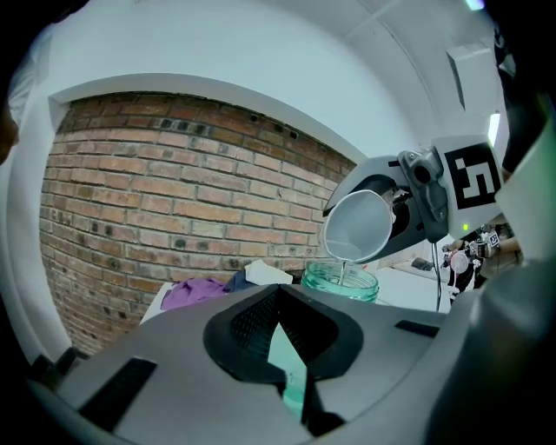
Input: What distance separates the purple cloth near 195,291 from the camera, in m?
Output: 0.326 metres.
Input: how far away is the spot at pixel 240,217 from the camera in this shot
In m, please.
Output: 0.463 metres, roughly.
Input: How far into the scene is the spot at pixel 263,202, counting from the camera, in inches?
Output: The spot at pixel 263,202 sits about 19.6 inches away.
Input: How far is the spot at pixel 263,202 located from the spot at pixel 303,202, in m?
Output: It comes to 0.188 metres.
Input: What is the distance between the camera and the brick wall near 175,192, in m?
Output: Roughly 0.365 metres from the viewpoint.
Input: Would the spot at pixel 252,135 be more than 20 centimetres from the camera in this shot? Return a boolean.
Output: true
